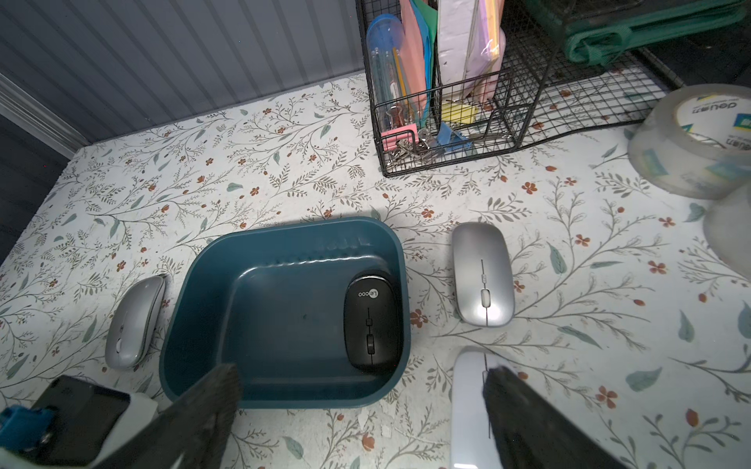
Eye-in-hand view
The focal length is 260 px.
**How far is the silver mouse seen at (482, 276) displaced sideways from the gripper fingers in centimeters?**
It's 11.9 centimetres to the right.

**How far to the side of the end effector does the box seen at (280, 321) lie in centimeters?**
Roughly 10.2 centimetres to the left for the box seen at (280, 321).

**tcp to the box seen at (280, 321) along the approach axis, how far
Answer in centimeters.**
Approximately 17.2 centimetres.

**Teleop check — nudging the hand 9 centimetres forward, would it still be short of the silver mouse seen at (482, 276)? True or false?**
True

